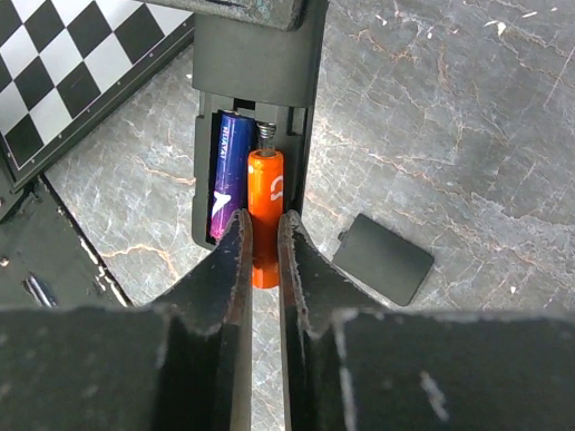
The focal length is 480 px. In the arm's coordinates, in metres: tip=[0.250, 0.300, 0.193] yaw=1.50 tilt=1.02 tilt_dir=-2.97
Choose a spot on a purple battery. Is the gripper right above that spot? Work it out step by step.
Purple battery: pixel (228, 175)
Going straight down, the gripper lands at: (369, 212)
Error right in the picture: about -0.010 m
Error up in the picture: about 0.013 m
Picture right, in the arm's axes = (cos(yaw), sin(yaw)) = (cos(1.50), sin(1.50)) = (0.071, 0.997)
Picture up, in the arm's axes = (-sin(yaw), cos(yaw)) = (-0.997, 0.071)
Move = error right * picture right + error up * picture up = -0.010 * (0.071, 0.997) + 0.013 * (-0.997, 0.071) = (-0.014, -0.009) m
Target = tip + move = (0.250, 0.300) + (-0.014, -0.009) = (0.236, 0.291) m
Length of the move = sqrt((-0.014)^2 + (-0.009)^2) = 0.017 m
Lined up (within 0.02 m)? 0.017 < 0.02, so yes
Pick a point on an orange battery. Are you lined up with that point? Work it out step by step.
Orange battery: pixel (265, 188)
Going straight down, the gripper lands at: (369, 212)
Error right in the picture: about 0.005 m, ignoring height (the point only appears left of the landing spot because of the viewpoint)
Error up in the picture: about 0.009 m
Picture right, in the arm's axes = (cos(yaw), sin(yaw)) = (cos(1.50), sin(1.50)) = (0.071, 0.997)
Picture up, in the arm's axes = (-sin(yaw), cos(yaw)) = (-0.997, 0.071)
Move = error right * picture right + error up * picture up = 0.005 * (0.071, 0.997) + 0.009 * (-0.997, 0.071) = (-0.009, 0.006) m
Target = tip + move = (0.250, 0.300) + (-0.009, 0.006) = (0.241, 0.306) m
Length of the move = sqrt((-0.009)^2 + 0.006^2) = 0.011 m
Lined up (within 0.02 m)? 0.011 < 0.02, so yes
